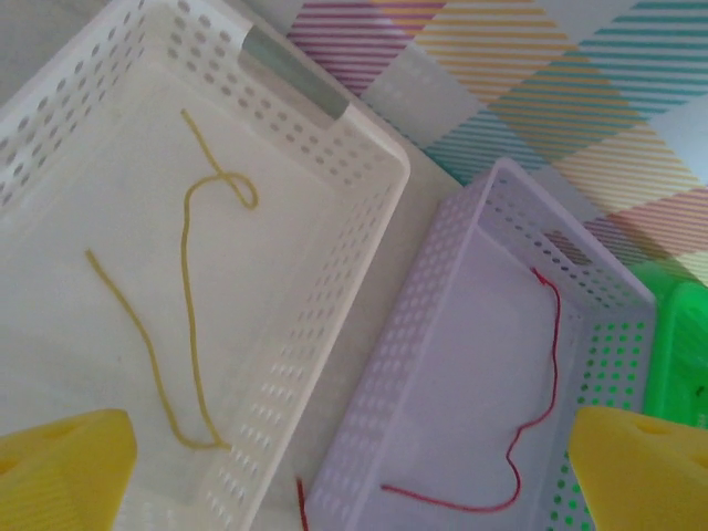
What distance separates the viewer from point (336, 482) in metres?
0.30

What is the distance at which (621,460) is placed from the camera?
78mm

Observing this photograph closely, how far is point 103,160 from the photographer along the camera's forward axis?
0.30m

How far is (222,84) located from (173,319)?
0.575ft

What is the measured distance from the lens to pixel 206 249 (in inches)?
12.56

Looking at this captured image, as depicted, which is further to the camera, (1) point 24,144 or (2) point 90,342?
(2) point 90,342

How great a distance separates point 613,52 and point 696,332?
0.37 m

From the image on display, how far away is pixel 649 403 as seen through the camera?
397 mm

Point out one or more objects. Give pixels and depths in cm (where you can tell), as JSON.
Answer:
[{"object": "purple basket", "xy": [443, 254], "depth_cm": 36.0}, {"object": "red cable", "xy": [538, 420]}, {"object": "yellow-orange cable", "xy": [191, 322]}, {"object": "white basket", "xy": [375, 155], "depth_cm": 32.3}]

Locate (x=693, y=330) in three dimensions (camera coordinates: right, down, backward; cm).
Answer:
(40.4, 7.4, -50.3)

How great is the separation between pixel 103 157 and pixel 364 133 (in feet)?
0.60

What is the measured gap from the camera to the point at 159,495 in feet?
0.91

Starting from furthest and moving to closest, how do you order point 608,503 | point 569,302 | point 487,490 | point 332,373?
1. point 569,302
2. point 487,490
3. point 332,373
4. point 608,503

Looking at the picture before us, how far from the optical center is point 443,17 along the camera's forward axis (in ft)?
1.09

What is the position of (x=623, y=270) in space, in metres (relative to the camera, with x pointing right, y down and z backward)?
(0.275, 0.003, -0.429)

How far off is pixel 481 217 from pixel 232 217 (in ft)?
0.81

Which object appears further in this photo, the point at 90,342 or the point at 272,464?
the point at 90,342

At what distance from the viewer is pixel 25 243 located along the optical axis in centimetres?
26.7
